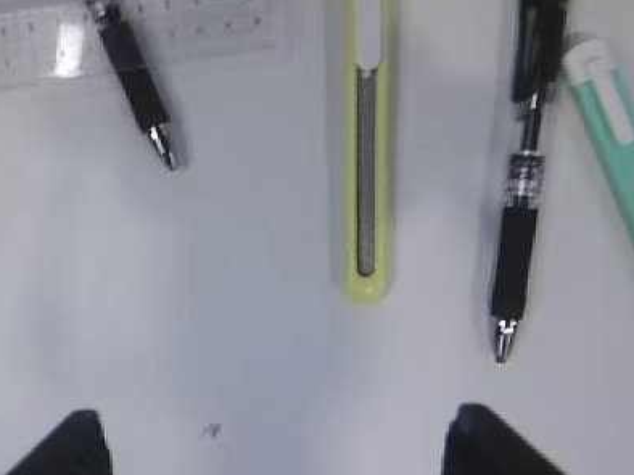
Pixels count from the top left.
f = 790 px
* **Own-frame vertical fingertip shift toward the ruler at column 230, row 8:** up
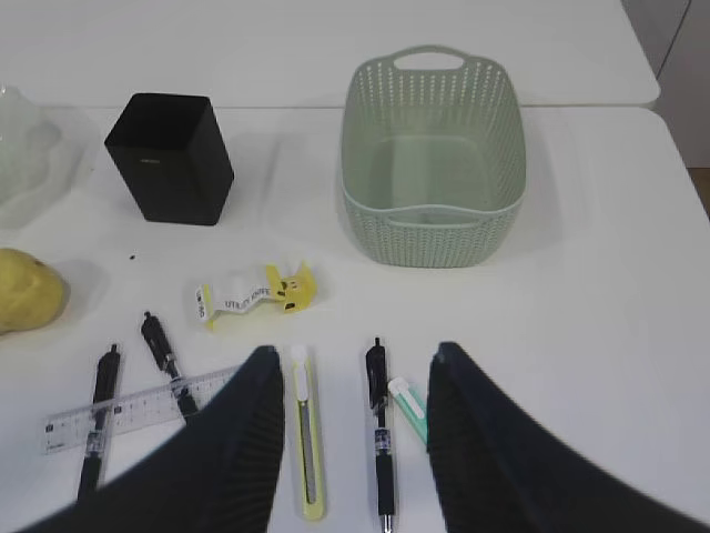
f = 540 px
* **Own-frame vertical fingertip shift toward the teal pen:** down
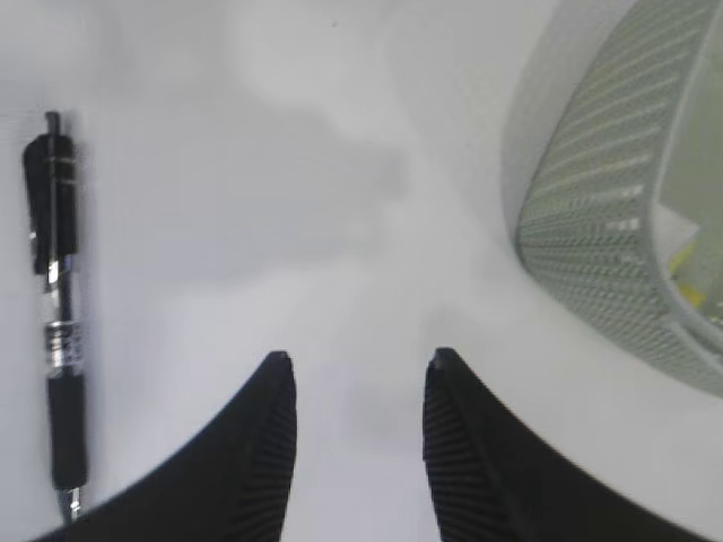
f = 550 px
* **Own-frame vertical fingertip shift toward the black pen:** up
